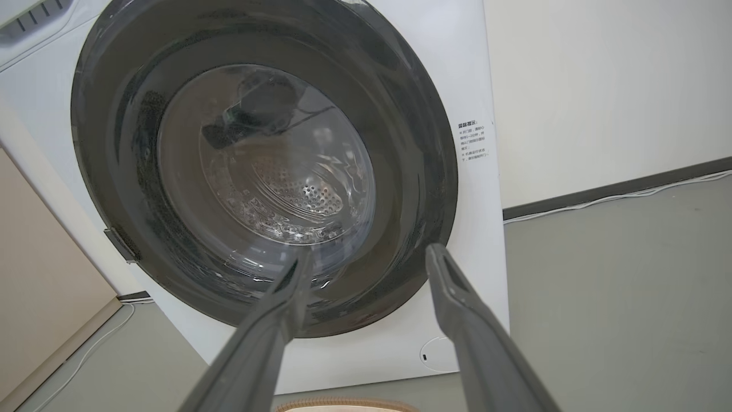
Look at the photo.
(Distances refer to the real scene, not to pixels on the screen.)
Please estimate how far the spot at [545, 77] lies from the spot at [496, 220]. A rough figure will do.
45 cm

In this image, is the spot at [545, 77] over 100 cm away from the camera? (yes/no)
no

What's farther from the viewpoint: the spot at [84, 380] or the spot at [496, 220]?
the spot at [84, 380]

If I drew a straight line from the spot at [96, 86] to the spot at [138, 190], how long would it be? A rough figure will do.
14 cm

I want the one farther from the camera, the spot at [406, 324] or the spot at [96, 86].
the spot at [406, 324]

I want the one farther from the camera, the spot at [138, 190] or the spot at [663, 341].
the spot at [663, 341]

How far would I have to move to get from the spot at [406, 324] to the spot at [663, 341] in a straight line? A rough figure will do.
46 cm

